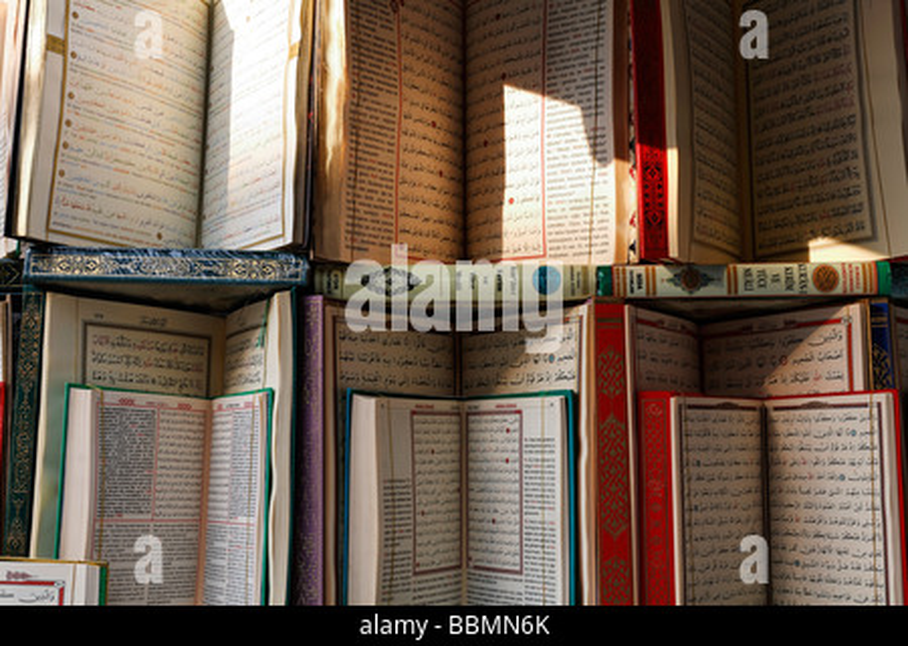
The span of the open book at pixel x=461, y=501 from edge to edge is 0.180 metres.
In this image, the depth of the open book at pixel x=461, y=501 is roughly 1.103 metres.
